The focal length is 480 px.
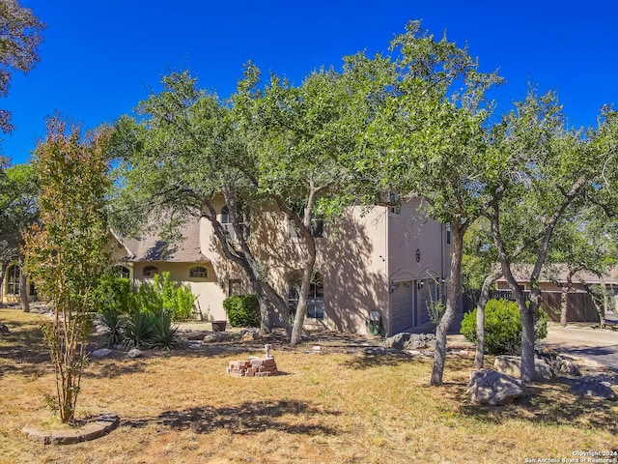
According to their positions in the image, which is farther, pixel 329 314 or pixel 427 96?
pixel 329 314

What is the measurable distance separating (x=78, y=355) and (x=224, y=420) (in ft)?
24.0

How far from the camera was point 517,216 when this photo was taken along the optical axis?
11695 mm

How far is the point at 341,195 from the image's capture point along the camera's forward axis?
1062cm

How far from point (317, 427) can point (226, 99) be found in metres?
11.4

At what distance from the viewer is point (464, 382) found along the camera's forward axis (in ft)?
36.6

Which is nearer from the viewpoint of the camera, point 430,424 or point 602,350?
point 430,424

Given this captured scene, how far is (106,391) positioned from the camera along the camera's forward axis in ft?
32.9

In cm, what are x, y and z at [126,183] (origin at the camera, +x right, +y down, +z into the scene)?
(-633, -169, 1678)

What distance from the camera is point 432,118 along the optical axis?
331 inches

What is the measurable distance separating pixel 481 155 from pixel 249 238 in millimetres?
14137

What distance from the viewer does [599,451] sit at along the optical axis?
22.7ft

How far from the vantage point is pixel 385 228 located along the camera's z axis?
1855 centimetres

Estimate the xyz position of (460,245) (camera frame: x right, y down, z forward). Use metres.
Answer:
(3.25, 0.28, 10.44)

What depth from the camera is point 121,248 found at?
1027 inches

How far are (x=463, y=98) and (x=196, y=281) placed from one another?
55.8 ft

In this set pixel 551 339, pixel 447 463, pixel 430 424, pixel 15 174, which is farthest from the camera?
pixel 15 174

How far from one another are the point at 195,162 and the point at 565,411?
38.2 feet

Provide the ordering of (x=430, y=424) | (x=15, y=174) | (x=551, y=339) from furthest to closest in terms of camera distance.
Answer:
(x=15, y=174), (x=551, y=339), (x=430, y=424)

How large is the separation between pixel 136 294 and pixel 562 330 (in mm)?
20353

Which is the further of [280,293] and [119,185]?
[280,293]

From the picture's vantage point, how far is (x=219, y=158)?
15.0 m

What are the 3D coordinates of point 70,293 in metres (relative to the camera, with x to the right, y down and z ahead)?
(-3.52, 0.90, 7.15)
